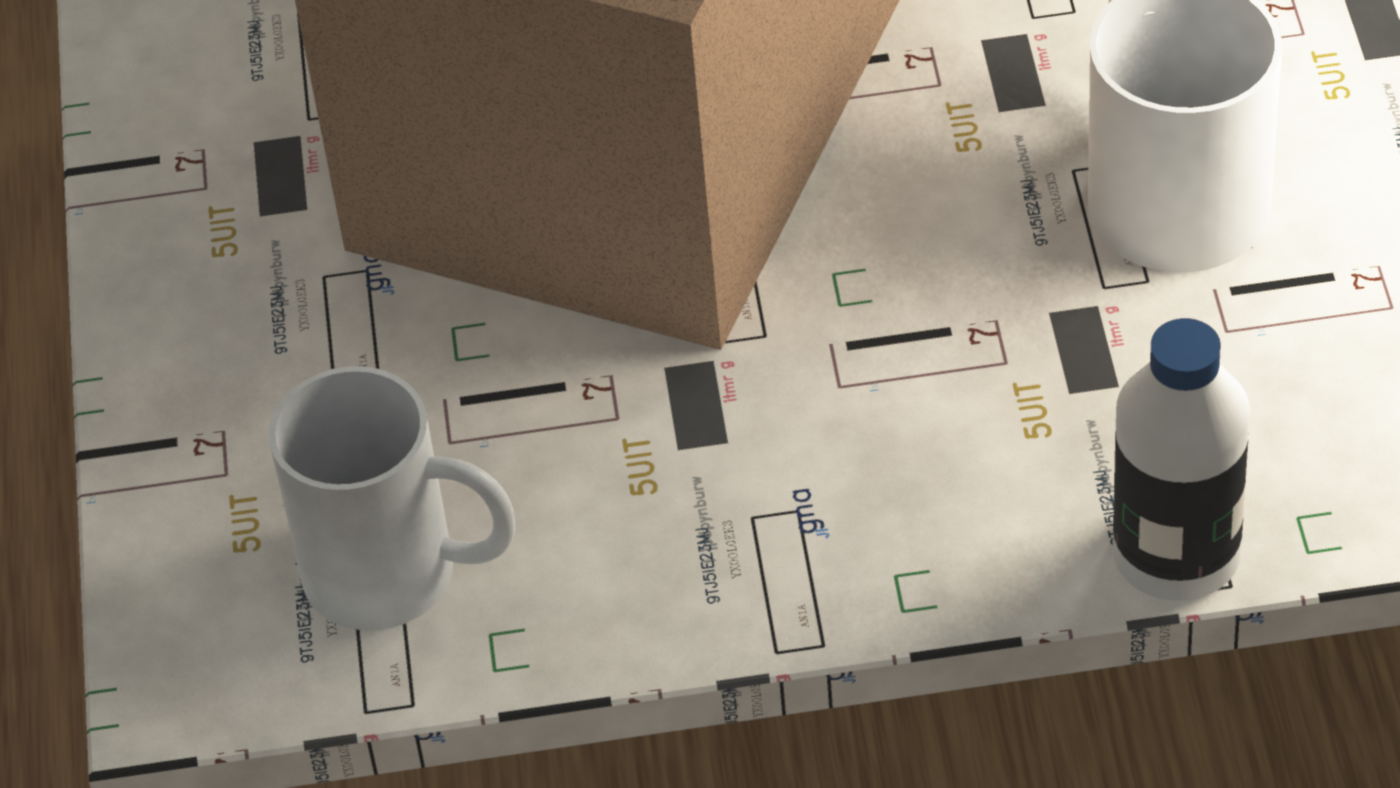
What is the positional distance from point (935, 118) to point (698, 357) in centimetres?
19.1

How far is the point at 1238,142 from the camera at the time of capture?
1.877 m

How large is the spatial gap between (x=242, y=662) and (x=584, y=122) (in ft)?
0.953

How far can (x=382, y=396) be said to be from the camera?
1.806m

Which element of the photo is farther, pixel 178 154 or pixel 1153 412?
pixel 178 154

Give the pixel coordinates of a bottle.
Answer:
[1180,467]

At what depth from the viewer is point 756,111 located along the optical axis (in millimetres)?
1882

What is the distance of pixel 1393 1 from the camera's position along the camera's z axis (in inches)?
80.54

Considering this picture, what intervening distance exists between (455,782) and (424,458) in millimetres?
1115

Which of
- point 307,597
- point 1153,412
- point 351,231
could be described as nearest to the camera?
point 1153,412

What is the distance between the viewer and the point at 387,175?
192.4 cm

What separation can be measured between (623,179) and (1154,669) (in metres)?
1.129

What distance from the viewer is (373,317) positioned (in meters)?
1.954

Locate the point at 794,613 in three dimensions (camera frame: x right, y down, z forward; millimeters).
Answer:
(43, 99, 1824)

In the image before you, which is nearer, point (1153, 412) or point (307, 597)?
point (1153, 412)

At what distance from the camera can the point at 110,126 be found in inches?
80.63

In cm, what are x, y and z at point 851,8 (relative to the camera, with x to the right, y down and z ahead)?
(7.5, -19.0, 198.9)

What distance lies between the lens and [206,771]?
1797mm
